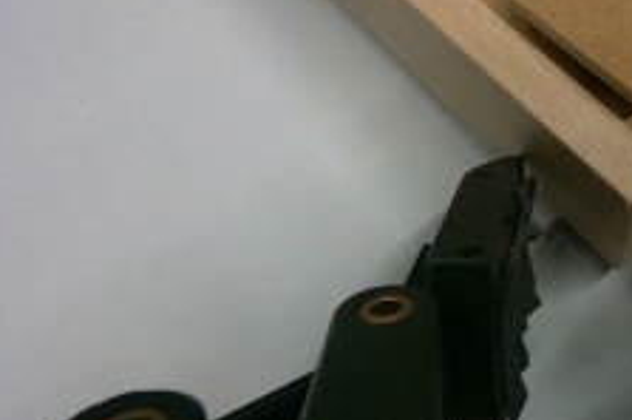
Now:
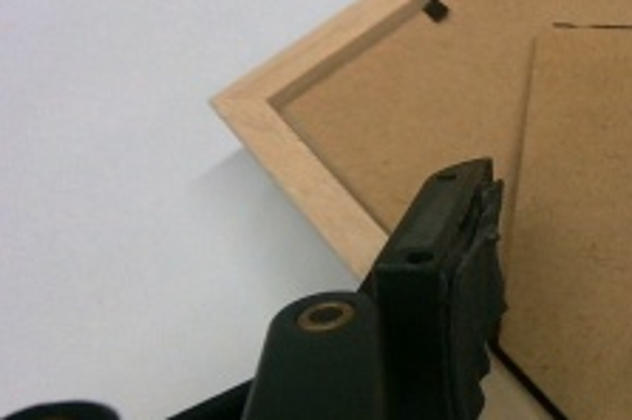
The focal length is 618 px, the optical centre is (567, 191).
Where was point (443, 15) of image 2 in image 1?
out of view
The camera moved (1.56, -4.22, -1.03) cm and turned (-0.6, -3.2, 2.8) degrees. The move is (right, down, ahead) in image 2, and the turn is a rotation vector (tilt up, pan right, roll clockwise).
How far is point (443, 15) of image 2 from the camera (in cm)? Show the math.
In image 1: out of view, so can't triangulate
Depth ≈ 14.2 cm
